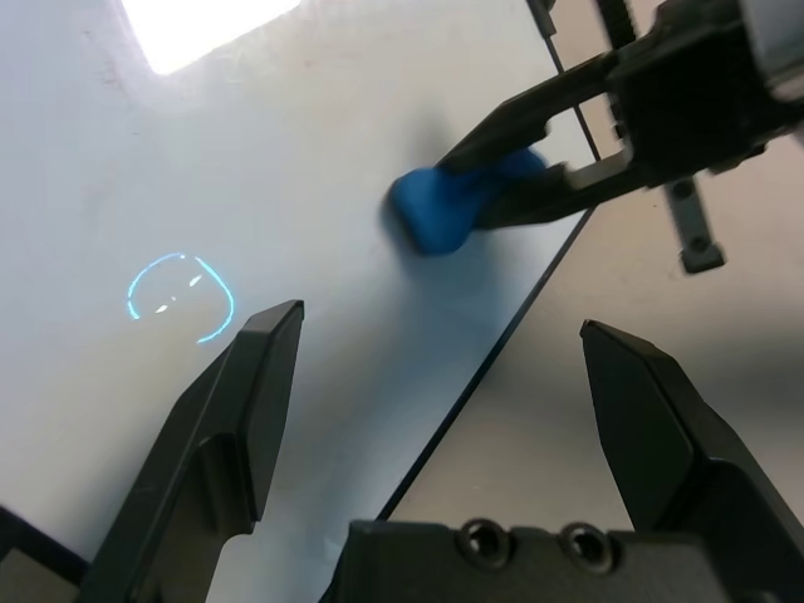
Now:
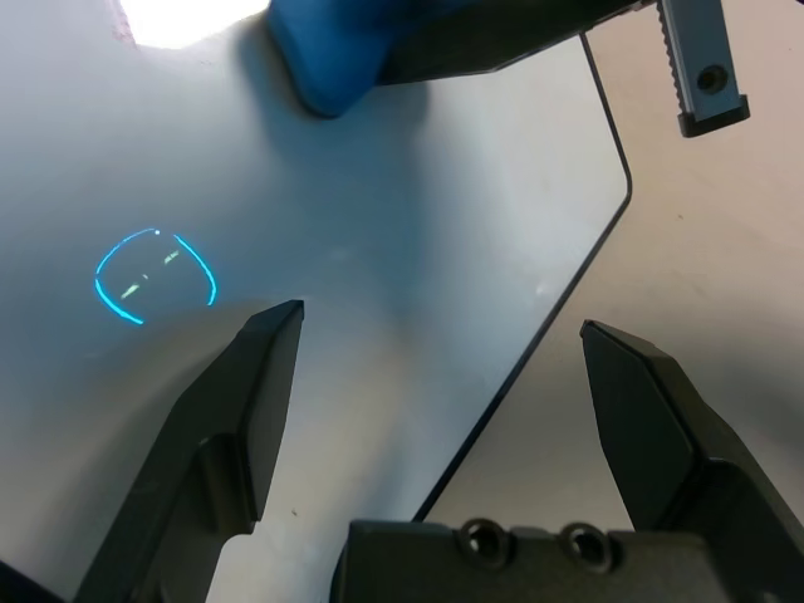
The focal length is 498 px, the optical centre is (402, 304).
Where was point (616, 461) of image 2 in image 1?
on the gripper
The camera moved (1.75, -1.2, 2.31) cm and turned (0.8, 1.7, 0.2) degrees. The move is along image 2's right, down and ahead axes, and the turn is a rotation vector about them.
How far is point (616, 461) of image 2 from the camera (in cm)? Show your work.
Same point in image 1: it moves with the camera, so can't triangulate
Depth ≈ 10.8 cm
